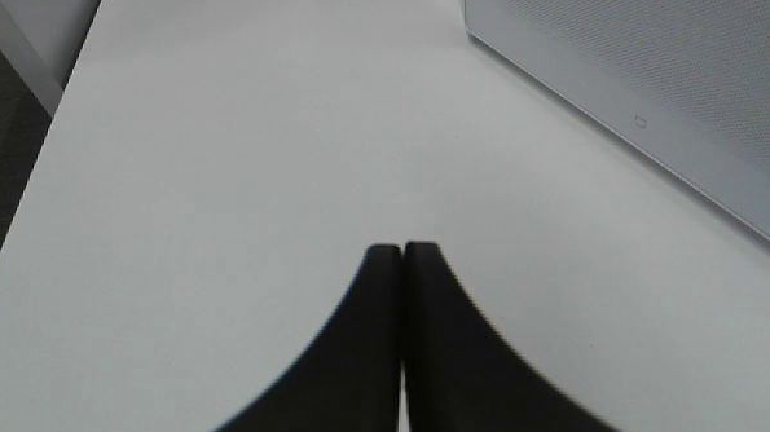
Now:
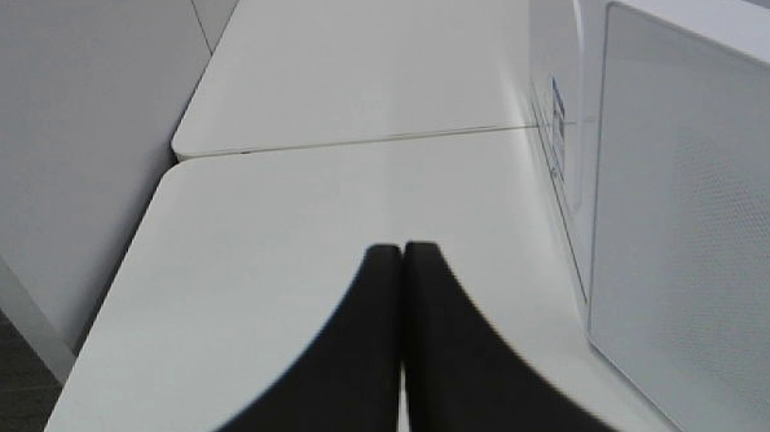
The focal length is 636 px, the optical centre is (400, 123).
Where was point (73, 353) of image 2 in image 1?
[60, 88]
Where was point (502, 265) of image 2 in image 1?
[408, 0]
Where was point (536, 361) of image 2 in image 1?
[430, 54]
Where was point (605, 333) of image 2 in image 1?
[477, 19]
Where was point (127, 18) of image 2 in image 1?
out of view
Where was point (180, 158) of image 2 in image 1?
out of view
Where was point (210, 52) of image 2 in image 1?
out of view
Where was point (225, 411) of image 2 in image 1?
[195, 105]
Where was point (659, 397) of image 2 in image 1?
[513, 56]
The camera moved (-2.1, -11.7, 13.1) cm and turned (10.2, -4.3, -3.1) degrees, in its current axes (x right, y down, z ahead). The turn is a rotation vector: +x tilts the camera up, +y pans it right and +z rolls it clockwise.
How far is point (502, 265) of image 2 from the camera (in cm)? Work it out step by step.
In image 1: (408, 0)
Lens distortion: small
Without the rotation = (408, 0) rotated by (-10.2, 4.3, 3.1) degrees = (459, 116)
Parallax in y = 116 - 265 = -149 px
Pixels from centre = 116 - 123 = -7 px
Depth = (focal length × move down - pixels from centre × move ahead) / parallax = (636 × (-11.7) - (-7) × 13.1) / (-149) = (-7441.2 - (-91.7)) / (-149) = -7349.5 / (-149) = 49.3 cm
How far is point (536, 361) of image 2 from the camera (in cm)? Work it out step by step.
In image 1: (430, 54)
Lens distortion: small
Without the rotation = (430, 54) rotated by (-10.2, 4.3, 3.1) degrees = (479, 171)
Parallax in y = 171 - 361 = -190 px
Pixels from centre = 171 - 123 = 48 px
Depth = (focal length × move down - pixels from centre × move ahead) / parallax = (636 × (-11.7) - 48 × 13.1) / (-190) = (-7441.2 - 628.8) / (-190) = -8070 / (-190) = 42.5 cm
